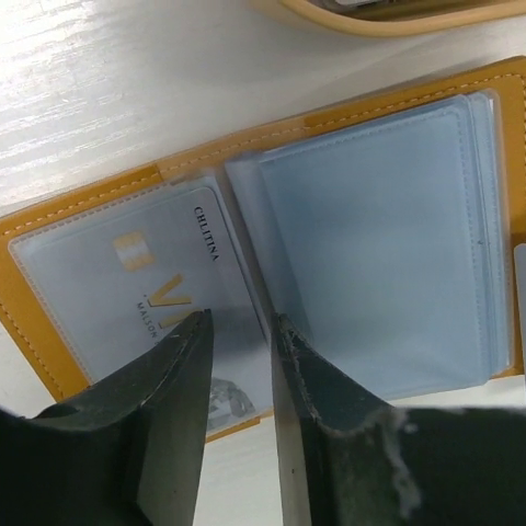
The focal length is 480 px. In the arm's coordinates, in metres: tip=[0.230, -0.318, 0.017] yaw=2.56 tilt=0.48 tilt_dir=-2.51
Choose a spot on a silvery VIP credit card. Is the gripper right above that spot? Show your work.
Silvery VIP credit card: at (133, 265)
Going straight down, the gripper lands at: (242, 321)
Offset right in the picture ≈ -0.031 m
Offset up in the picture ≈ 0.022 m
Picture right, in the arm's axes = (cos(yaw), sin(yaw)) = (cos(2.56), sin(2.56)) = (-0.836, 0.549)
Picture up, in the arm's axes = (-sin(yaw), cos(yaw)) = (-0.549, -0.836)
Move = offset right × picture right + offset up × picture up = -0.031 × (-0.836, 0.549) + 0.022 × (-0.549, -0.836) = (0.014, -0.035) m
New position = tip + move = (0.230, -0.318) + (0.014, -0.035) = (0.244, -0.353) m
Length of the move = √(0.014² + (-0.035)²) = 0.038 m
Lined up (within 0.02 m)? 0.038 ≥ 0.02, so no
